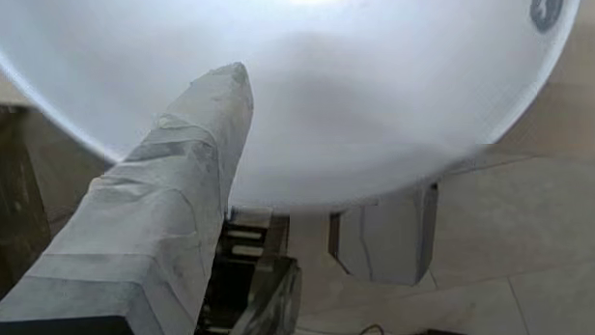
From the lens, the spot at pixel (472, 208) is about 1.36 m away.
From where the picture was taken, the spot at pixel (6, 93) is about 0.20 m away.
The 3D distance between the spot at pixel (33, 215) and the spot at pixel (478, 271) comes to 1.09 m.
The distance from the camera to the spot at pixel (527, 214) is 1.33 m.
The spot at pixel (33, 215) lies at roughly 1.64 m from the camera.
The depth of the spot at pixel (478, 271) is 1.48 m.
